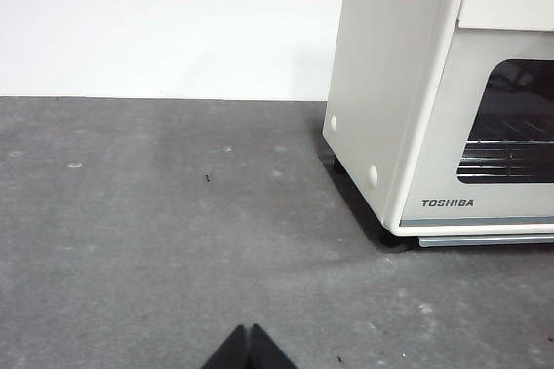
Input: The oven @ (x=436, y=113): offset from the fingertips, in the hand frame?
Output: Head 12.2 centimeters right, 4.1 centimeters up and 19.5 centimeters forward.
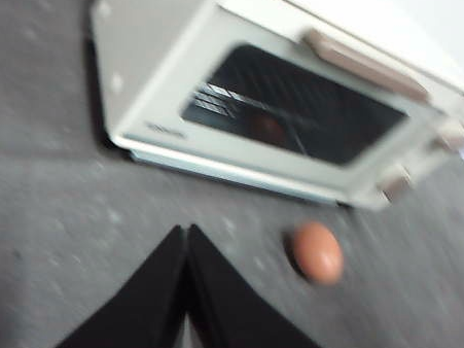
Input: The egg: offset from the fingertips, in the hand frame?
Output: Head 12.3 centimeters right, 19.5 centimeters down and 26.7 centimeters forward.
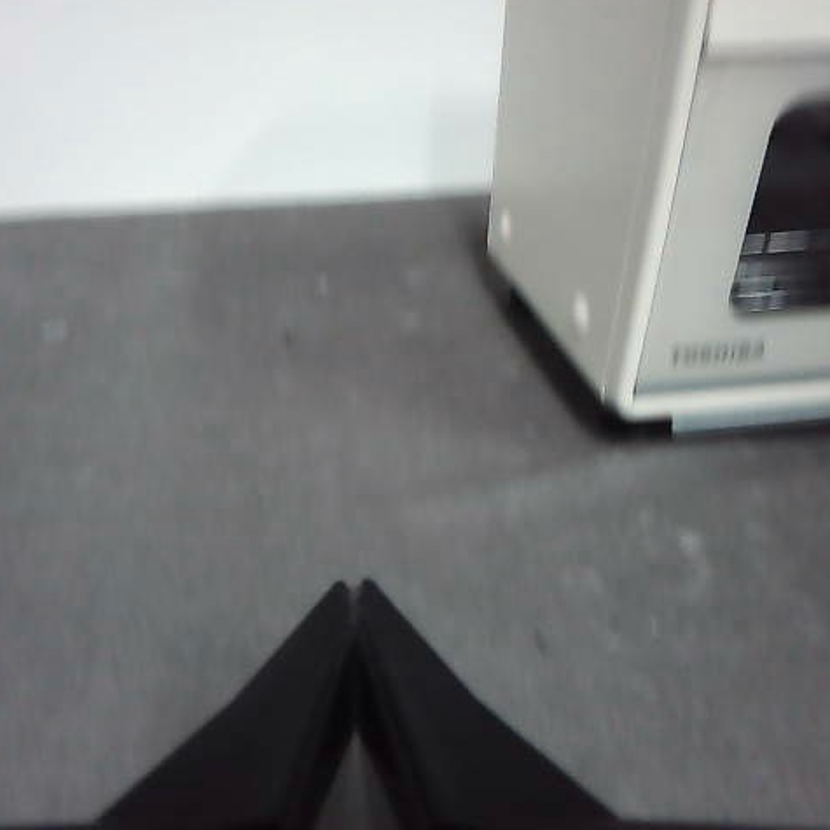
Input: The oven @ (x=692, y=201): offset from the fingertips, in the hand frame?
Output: Head 12.3 centimeters right, 4.1 centimeters up and 19.8 centimeters forward.
